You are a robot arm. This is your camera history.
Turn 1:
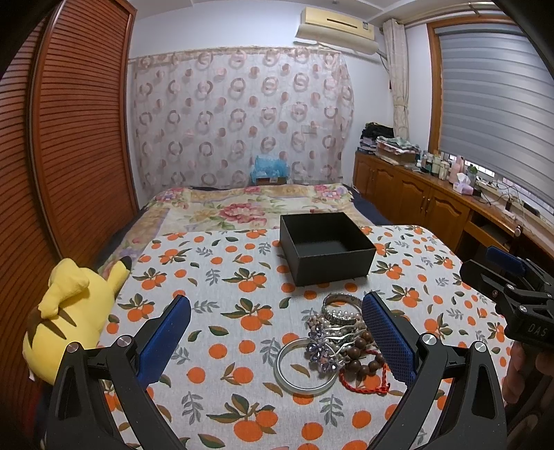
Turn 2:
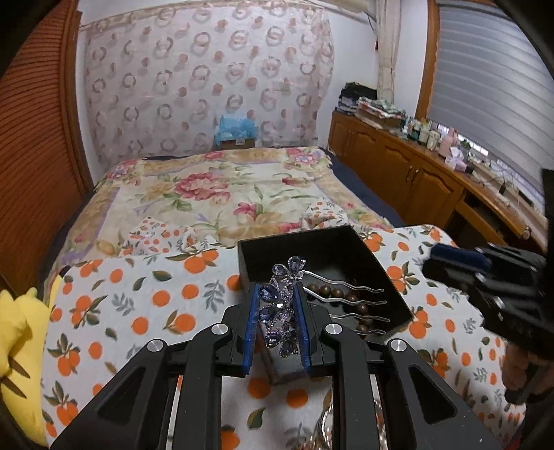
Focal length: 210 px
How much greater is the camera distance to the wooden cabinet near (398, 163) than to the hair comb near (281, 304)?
1.17 m.
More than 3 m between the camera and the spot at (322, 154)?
No.
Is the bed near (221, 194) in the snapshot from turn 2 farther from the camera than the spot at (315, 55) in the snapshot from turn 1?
No.
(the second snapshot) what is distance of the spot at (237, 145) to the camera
1.67 m.
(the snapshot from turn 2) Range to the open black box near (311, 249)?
0.23 m.
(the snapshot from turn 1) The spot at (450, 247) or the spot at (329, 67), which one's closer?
The spot at (450, 247).
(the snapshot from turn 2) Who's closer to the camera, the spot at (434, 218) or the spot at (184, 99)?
The spot at (434, 218).
